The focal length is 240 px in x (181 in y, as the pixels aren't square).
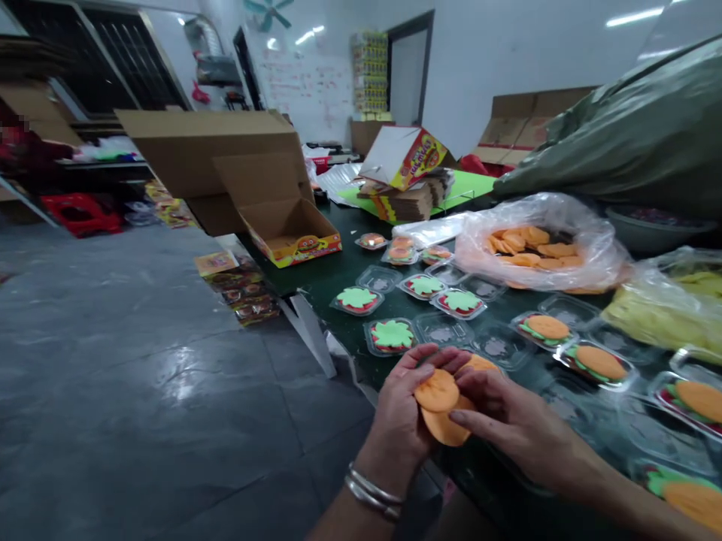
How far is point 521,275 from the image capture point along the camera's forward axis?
0.48 meters

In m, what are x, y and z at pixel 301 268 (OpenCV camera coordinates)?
(-0.165, -0.008, 0.678)

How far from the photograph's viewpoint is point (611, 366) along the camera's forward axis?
0.32 metres

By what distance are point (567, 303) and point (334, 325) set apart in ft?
1.55

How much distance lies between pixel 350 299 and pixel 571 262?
1.905 feet

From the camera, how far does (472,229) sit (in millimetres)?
566

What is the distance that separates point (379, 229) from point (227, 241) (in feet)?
3.50

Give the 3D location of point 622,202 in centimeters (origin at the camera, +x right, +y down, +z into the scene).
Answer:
(89.1, -30.9, 76.2)

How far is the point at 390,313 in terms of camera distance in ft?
1.54

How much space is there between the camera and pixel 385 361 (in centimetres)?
37.0

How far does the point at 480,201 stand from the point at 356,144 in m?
2.96

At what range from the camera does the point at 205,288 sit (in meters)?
1.68

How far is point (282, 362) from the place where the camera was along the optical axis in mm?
1180

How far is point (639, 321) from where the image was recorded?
0.40 m

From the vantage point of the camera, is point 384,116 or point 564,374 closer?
point 564,374

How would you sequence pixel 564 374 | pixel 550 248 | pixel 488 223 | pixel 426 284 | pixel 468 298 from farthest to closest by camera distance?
pixel 550 248, pixel 488 223, pixel 426 284, pixel 468 298, pixel 564 374

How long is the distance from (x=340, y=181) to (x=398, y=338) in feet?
4.33

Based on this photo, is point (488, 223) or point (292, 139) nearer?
point (488, 223)

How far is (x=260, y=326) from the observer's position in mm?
1411

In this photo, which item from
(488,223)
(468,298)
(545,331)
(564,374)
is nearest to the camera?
(564,374)

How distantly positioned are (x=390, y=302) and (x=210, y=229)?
0.69 metres

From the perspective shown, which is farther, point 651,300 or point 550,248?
point 550,248

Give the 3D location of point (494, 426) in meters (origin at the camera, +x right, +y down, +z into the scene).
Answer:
(0.115, 0.177, 0.194)
